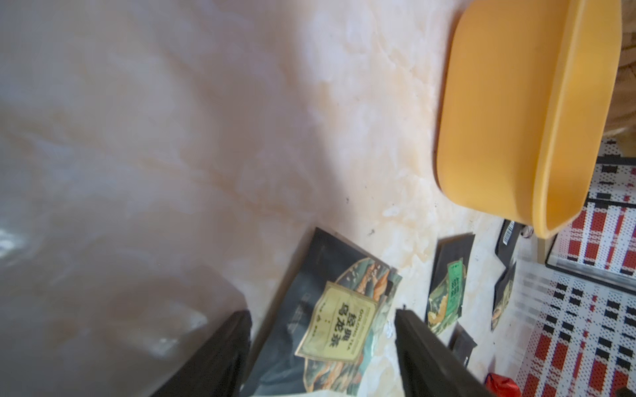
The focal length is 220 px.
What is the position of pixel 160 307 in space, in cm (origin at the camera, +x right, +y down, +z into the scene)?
(-5.7, 3.7, 7.9)

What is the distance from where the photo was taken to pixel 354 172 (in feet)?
0.403

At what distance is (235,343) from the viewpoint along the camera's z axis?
0.081 meters

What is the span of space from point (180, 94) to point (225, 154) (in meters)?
0.022

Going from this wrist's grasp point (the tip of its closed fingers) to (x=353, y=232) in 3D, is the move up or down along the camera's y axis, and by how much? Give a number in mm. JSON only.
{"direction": "up", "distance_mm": 31}

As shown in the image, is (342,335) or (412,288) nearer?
(342,335)

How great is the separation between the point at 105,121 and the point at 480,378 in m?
0.531

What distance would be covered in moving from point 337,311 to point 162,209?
0.343 ft

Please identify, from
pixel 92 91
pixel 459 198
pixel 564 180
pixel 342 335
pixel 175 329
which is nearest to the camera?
pixel 92 91

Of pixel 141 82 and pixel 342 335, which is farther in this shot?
pixel 342 335

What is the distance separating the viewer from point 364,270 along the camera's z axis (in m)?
0.142

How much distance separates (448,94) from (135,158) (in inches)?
6.92

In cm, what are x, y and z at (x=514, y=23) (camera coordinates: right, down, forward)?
(10.2, -8.6, 11.8)

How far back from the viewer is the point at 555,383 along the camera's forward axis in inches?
23.40

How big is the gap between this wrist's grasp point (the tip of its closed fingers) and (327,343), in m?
0.049

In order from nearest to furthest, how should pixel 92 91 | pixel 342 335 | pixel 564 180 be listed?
pixel 92 91 < pixel 342 335 < pixel 564 180

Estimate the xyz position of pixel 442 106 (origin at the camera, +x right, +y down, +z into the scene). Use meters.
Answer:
(0.088, -0.061, 0.163)

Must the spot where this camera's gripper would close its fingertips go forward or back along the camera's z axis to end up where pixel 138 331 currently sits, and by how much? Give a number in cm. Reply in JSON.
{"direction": "back", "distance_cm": 1.9}

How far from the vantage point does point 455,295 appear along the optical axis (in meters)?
0.225

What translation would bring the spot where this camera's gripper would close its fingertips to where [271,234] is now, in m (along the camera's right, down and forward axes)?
(-0.022, -0.034, 0.004)

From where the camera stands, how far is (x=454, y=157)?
0.152 meters

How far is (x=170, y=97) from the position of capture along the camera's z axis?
71 millimetres

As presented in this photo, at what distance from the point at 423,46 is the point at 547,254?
605mm

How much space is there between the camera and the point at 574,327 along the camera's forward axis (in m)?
0.642

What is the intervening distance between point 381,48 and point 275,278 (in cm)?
12.3

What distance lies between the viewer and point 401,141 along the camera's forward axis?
14.2 cm

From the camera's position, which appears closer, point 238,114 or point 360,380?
point 238,114
